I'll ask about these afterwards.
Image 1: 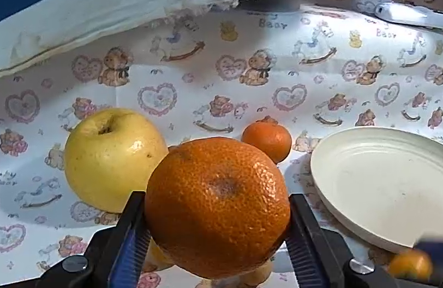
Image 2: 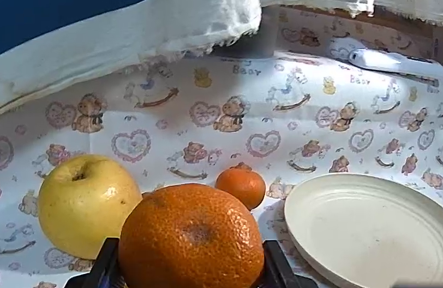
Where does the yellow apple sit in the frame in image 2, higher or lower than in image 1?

Lower

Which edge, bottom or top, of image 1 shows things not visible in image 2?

Bottom

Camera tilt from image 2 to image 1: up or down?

Down

